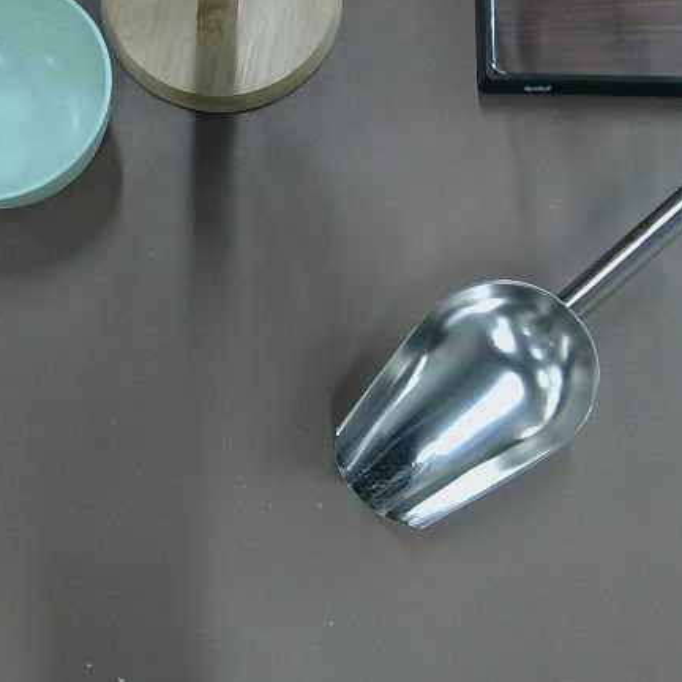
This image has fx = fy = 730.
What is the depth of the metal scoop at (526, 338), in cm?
38.4
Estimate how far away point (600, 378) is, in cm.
42.5
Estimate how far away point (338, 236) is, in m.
0.44
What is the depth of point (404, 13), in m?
0.47
